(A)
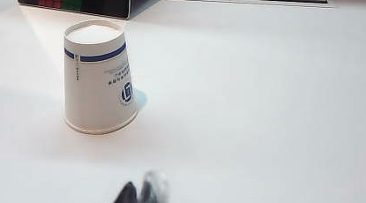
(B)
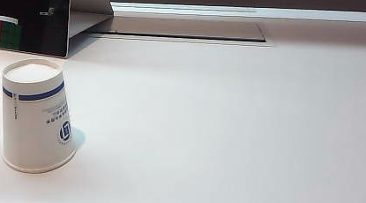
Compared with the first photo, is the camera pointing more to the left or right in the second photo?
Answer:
right
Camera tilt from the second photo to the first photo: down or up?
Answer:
down
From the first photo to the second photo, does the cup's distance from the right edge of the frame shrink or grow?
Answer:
grow
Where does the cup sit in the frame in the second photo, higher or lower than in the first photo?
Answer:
lower
